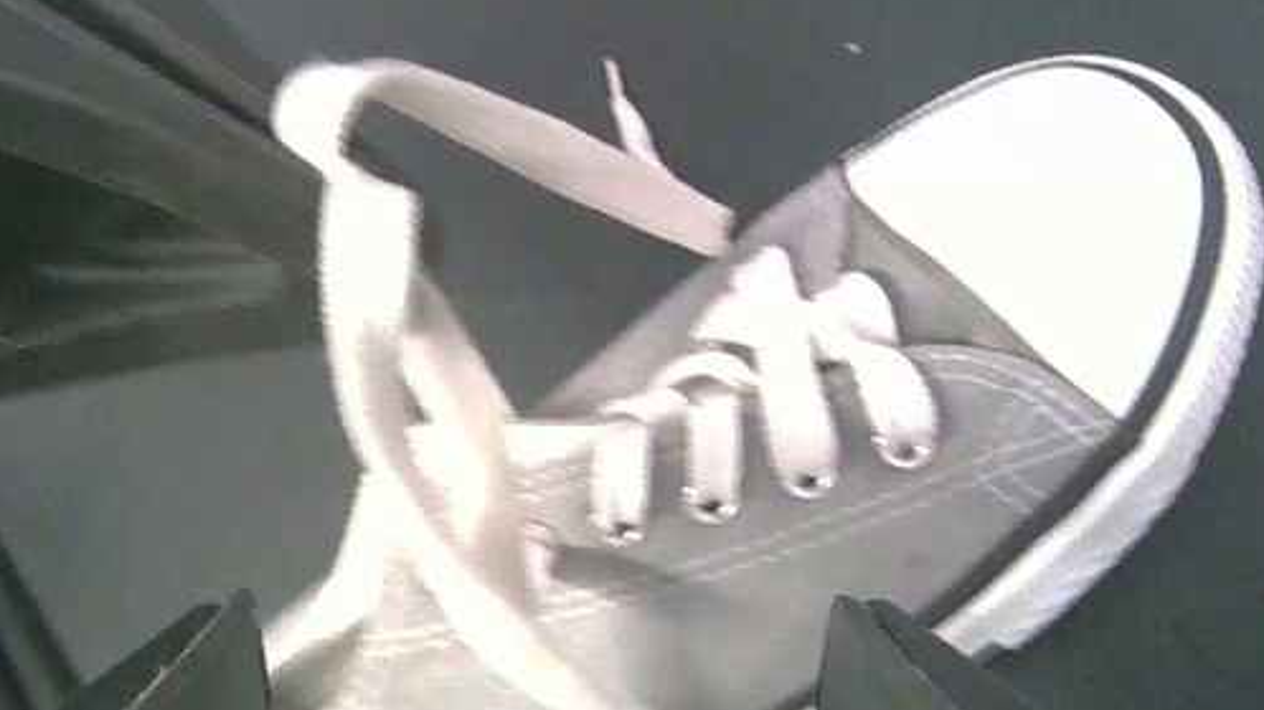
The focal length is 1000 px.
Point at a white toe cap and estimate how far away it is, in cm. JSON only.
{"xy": [1052, 183], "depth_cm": 17.4}
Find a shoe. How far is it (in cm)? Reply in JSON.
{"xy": [927, 391], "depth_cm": 16.2}
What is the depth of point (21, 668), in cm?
31.3
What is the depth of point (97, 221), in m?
0.149
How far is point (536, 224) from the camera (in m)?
0.283
